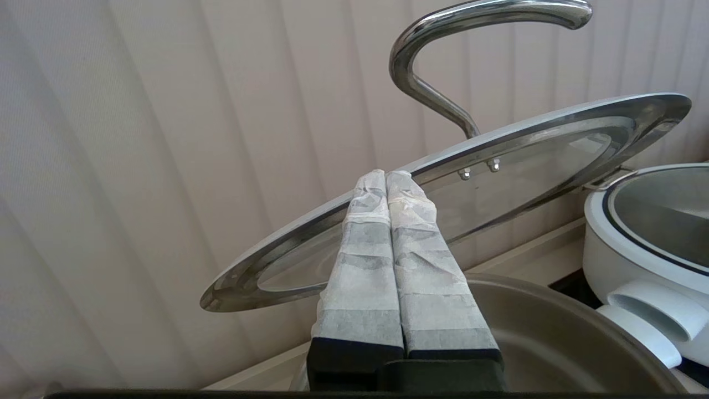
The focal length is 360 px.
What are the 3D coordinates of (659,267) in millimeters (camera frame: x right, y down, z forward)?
(326, 69, 379)

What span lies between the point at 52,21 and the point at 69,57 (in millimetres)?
29

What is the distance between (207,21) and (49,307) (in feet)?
1.17

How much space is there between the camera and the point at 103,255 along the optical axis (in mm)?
396

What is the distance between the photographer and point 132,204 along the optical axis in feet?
1.28

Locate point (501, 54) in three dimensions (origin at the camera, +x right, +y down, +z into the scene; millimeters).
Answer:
(198, -203, 483)

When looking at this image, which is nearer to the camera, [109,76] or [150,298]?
[109,76]

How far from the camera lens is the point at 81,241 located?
38.2cm

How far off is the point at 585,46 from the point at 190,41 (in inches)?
21.45

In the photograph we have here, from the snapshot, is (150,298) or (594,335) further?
(150,298)

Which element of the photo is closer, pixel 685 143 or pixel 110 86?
pixel 110 86

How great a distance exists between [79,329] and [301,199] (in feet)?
0.98

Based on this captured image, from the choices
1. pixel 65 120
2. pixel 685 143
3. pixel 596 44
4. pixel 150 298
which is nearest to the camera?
pixel 65 120

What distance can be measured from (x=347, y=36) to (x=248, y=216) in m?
0.24

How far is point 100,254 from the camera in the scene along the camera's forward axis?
395 millimetres

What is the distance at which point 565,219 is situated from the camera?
654 mm

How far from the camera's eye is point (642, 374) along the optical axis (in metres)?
0.30

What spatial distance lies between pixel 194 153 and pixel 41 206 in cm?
15.4

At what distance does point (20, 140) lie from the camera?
331 mm

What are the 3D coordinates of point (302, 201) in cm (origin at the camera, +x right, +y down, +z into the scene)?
(-6.8, -0.3, 46.2)

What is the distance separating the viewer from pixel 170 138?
1.245 feet

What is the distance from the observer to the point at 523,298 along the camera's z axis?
0.40 metres

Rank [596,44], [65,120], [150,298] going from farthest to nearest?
[596,44] → [150,298] → [65,120]
